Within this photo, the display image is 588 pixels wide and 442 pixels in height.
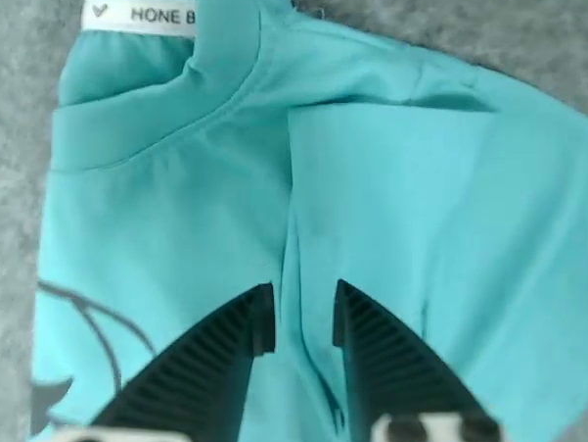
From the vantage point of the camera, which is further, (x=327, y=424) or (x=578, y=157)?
(x=327, y=424)

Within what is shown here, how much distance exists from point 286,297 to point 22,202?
111 millimetres

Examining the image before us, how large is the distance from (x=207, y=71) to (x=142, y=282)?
0.252ft

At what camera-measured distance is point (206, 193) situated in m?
0.153

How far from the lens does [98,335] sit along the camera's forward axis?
162 millimetres

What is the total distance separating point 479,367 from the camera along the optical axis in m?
0.158

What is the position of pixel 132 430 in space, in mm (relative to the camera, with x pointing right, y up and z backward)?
(-28, -36, -78)

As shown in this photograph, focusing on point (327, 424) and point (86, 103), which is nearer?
point (86, 103)

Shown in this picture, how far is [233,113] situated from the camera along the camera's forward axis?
0.144 metres

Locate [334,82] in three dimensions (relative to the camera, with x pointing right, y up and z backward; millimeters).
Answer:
(12, 42, -135)

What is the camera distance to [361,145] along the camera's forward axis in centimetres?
13.6

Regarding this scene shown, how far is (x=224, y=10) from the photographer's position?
125 mm

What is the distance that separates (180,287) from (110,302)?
2.6 centimetres

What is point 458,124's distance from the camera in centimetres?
13.6

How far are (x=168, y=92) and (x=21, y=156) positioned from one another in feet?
0.248

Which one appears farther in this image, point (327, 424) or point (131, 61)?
point (327, 424)

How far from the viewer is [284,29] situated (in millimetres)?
135

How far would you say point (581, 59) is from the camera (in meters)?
0.143

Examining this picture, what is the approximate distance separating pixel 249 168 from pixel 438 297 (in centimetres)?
7.7

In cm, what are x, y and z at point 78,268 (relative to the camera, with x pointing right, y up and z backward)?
(-7.5, -1.6, -15.6)

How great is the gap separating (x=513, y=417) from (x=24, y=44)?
22.8 cm
